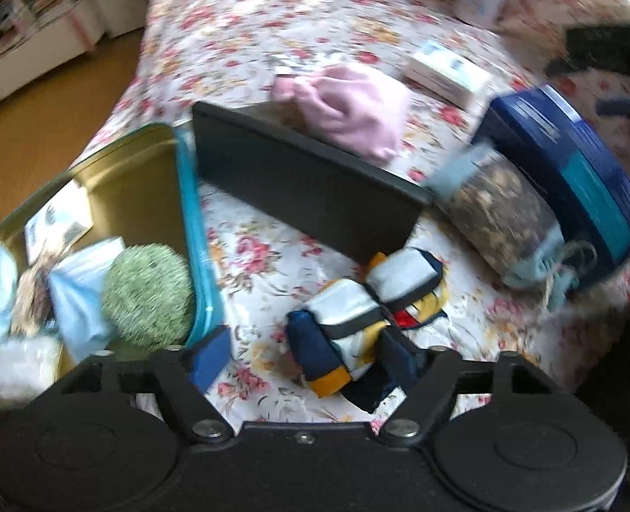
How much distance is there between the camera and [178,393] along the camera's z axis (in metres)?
0.07

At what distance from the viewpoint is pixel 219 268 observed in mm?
224

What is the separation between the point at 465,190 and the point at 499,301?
8.1 centimetres

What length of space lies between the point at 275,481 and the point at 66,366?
262 millimetres

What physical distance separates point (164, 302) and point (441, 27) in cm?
44.7

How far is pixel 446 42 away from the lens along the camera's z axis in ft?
1.03

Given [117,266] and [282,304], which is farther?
[282,304]

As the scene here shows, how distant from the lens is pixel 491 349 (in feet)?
0.63

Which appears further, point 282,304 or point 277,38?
point 277,38

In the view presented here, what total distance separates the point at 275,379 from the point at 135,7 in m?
1.62

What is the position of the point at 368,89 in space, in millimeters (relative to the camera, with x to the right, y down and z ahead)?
(39, -121, 214)

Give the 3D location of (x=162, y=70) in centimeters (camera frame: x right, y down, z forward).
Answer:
(-19.6, -24.0, 34.0)

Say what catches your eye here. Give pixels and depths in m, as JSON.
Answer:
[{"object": "dark blue tissue box", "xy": [567, 154], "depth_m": 0.179}, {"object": "green fuzzy ball", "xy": [146, 294], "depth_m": 0.170}, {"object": "grey-blue drawstring bag", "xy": [500, 215], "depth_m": 0.192}, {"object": "black upright board", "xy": [304, 180], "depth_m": 0.191}, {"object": "floral bedspread", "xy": [260, 250], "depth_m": 0.227}, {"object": "teal-rimmed gold tin", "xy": [137, 175], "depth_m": 0.263}]

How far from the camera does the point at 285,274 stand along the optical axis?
22.0 centimetres

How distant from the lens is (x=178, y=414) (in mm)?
62

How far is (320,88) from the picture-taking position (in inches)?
8.81

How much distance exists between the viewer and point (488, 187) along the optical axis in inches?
7.81

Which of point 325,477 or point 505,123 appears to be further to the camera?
point 505,123
